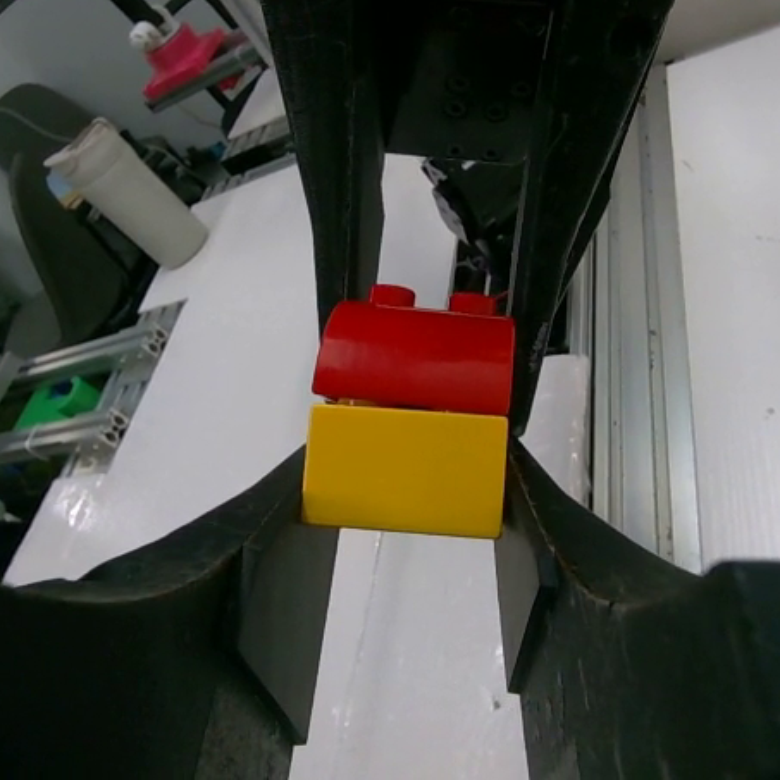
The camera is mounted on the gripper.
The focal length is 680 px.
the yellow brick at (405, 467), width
1.9 centimeters
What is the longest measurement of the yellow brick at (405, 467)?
3.1 centimeters
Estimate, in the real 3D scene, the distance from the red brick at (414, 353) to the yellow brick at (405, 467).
2.1 centimeters
